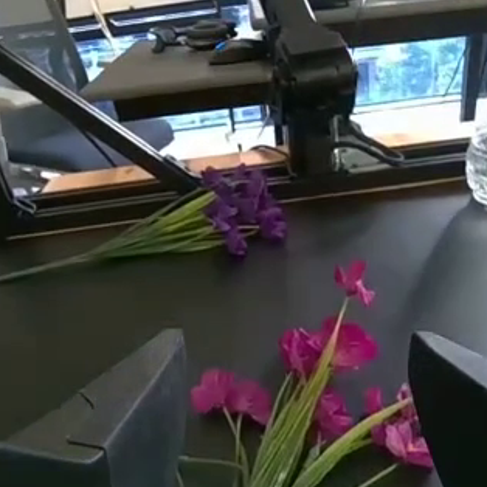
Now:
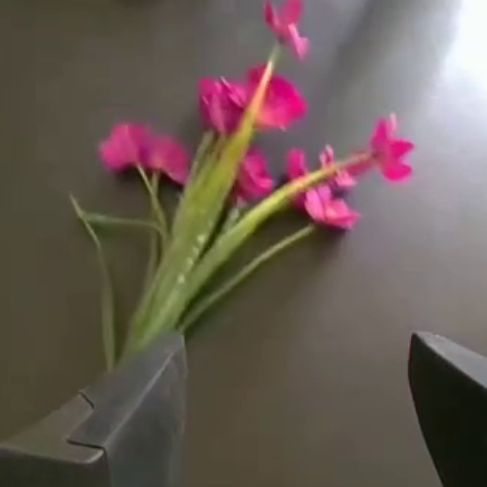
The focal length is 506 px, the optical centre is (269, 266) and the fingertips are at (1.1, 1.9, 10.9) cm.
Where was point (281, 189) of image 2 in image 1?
[360, 424]
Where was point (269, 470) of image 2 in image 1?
out of view
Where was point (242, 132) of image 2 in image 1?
[320, 372]
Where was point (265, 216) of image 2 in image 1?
[346, 450]
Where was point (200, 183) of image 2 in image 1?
[281, 420]
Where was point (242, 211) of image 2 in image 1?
[322, 448]
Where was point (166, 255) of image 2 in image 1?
out of view
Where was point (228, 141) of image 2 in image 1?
[307, 382]
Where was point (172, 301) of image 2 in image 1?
out of view
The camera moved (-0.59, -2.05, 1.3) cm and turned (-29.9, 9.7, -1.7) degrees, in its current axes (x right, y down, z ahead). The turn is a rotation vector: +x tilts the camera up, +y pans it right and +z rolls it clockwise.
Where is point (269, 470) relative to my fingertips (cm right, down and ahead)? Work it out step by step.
In image 1: out of view, so can't triangulate
Depth by eye ≈ 21.9 cm
Right of the camera = (x − centre x) × depth ÷ focal length = (269 − 269) × 21.9 ÷ 506 = 0.0 cm
Down from the camera = (y − centre y) × depth ÷ focal length = (470 − 266) × 21.9 ÷ 506 = 8.8 cm
Offset = (right, down, depth) − fingertips = (0.0, 8.8, 21.9) − (1.1, 1.9, 10.9) = (-1.1, 6.9, 11.0) cm
Would the fingertips close on that exact spot? no
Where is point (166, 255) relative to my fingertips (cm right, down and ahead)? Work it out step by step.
In image 1: out of view, so can't triangulate
Depth by eye ≈ 24.9 cm
Right of the camera = (x − centre x) × depth ÷ focal length = (166 − 269) × 24.9 ÷ 506 = -5.1 cm
Down from the camera = (y − centre y) × depth ÷ focal length = (255 − 266) × 24.9 ÷ 506 = -0.5 cm
Offset = (right, down, depth) − fingertips = (-5.1, -0.5, 24.9) − (1.1, 1.9, 10.9) = (-6.2, -2.4, 14.0) cm
Would the fingertips close on that exact spot? no
